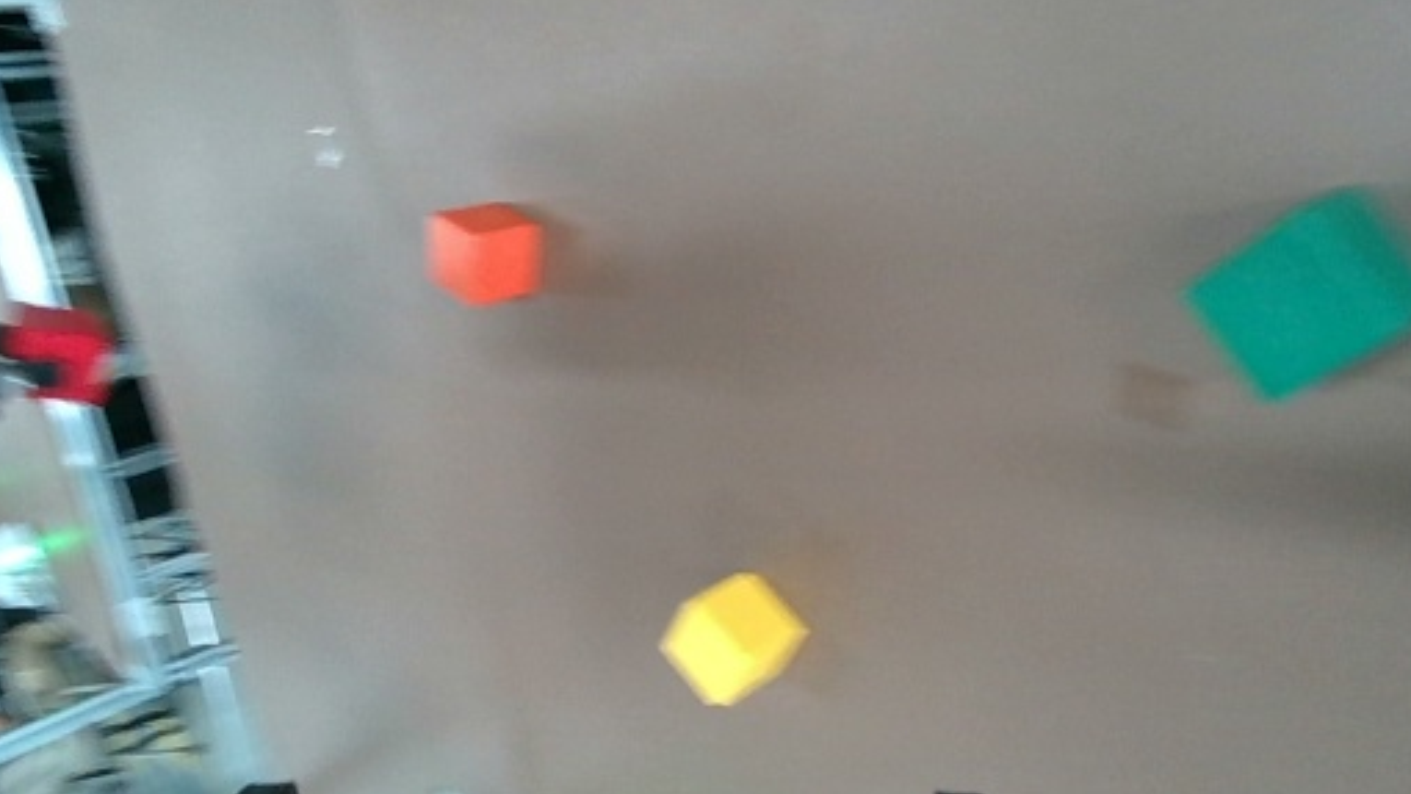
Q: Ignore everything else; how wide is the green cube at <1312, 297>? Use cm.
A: 7.0
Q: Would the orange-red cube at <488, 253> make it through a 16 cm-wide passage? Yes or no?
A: Yes
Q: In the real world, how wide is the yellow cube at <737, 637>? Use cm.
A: 7.6
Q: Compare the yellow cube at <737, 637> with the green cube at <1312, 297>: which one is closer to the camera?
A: green cube
